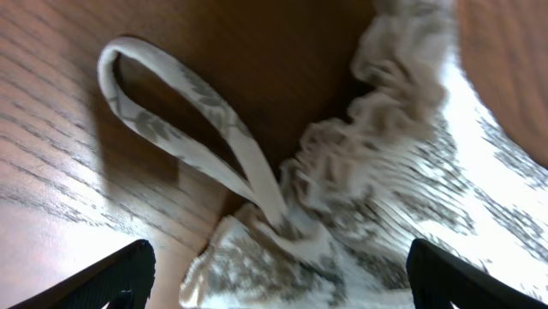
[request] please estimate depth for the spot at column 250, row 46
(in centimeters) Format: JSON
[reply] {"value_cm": 12}
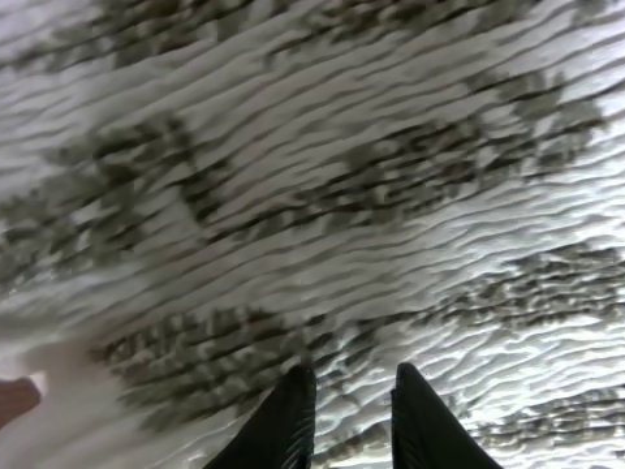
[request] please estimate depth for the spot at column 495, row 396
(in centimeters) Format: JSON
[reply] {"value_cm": 11}
